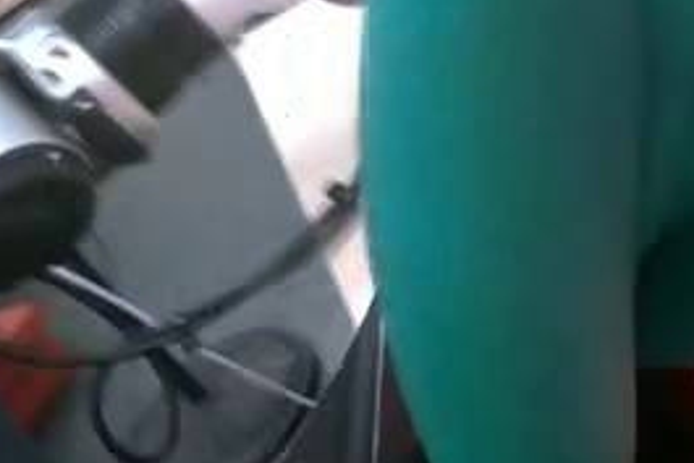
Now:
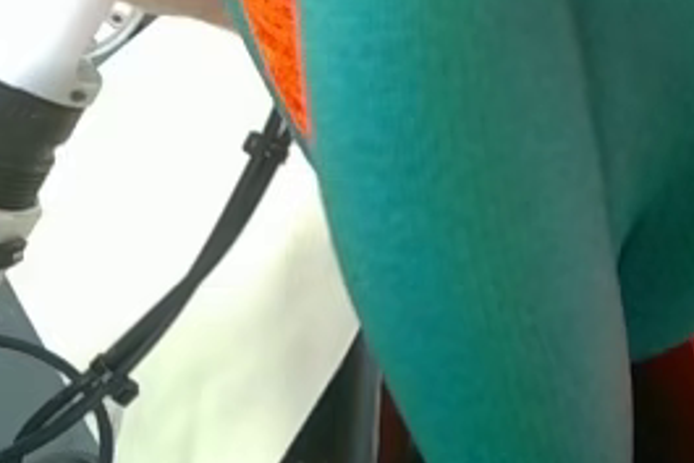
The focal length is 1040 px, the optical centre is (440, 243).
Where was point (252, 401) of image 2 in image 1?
hidden
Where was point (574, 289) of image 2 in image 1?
moved
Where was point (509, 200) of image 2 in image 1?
moved
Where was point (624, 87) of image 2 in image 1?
moved
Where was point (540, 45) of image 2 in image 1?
moved
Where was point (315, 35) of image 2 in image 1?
moved
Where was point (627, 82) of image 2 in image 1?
moved
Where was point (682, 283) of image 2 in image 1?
on the gripper
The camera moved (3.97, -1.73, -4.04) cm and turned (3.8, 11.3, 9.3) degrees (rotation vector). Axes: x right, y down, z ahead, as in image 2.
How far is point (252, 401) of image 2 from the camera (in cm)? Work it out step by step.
Same point in image 1: hidden, so can't triangulate
Depth by eye ≈ 39.8 cm
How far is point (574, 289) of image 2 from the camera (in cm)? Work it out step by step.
Same point in image 1: it moved, so can't triangulate
Depth by eye ≈ 5.7 cm
